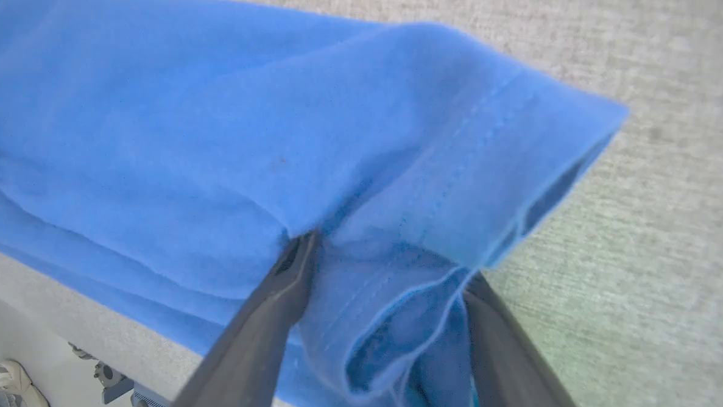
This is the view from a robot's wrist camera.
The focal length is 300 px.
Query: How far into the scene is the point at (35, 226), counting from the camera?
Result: 14.6cm
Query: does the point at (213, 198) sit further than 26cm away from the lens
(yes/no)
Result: no
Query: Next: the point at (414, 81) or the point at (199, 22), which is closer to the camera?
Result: the point at (414, 81)
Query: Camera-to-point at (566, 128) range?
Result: 6.5cm
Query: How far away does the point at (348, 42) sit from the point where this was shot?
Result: 8.5cm
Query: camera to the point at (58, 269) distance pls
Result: 15.1cm
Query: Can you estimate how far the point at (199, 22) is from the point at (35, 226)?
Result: 14.0cm
